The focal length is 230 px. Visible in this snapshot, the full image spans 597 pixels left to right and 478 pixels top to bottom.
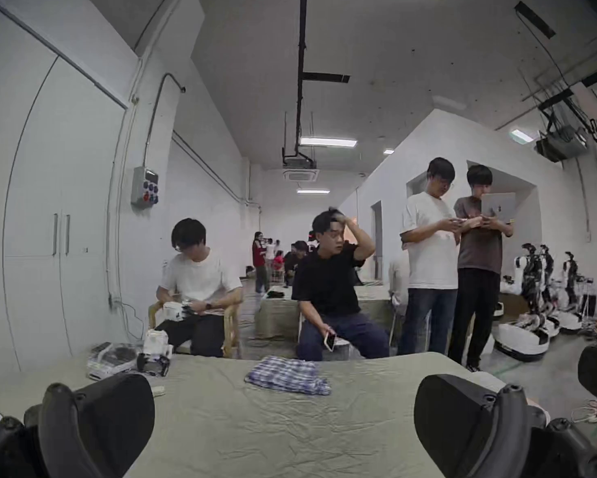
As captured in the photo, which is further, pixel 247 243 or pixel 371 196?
pixel 247 243

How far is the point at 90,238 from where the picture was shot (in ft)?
4.213

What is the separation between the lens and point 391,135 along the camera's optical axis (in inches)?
299.02

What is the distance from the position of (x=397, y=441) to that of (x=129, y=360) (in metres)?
1.082

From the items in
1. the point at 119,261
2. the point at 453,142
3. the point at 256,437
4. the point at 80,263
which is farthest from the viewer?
the point at 453,142

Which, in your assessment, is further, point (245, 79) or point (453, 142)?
point (245, 79)

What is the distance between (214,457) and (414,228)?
5.186 feet

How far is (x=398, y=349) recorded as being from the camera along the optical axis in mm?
1535

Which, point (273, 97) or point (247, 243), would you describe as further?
point (247, 243)

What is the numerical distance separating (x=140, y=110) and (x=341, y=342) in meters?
2.814

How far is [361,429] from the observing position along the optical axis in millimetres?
510

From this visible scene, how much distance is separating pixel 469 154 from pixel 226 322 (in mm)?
3609

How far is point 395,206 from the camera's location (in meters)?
4.306

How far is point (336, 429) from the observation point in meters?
0.522

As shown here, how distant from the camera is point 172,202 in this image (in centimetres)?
399.1

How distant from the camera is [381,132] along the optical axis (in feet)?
24.646

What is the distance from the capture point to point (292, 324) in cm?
255.2

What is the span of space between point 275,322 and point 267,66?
18.014ft

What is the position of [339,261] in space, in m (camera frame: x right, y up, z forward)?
(0.263, -0.141, 1.470)

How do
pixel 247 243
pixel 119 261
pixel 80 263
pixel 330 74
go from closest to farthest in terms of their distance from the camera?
pixel 80 263, pixel 119 261, pixel 330 74, pixel 247 243

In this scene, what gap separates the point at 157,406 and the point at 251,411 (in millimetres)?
334

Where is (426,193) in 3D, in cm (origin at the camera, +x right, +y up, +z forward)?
(93.3, 35.6, 152.2)

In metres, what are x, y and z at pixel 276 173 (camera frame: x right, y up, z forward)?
(-0.865, 2.721, 9.287)
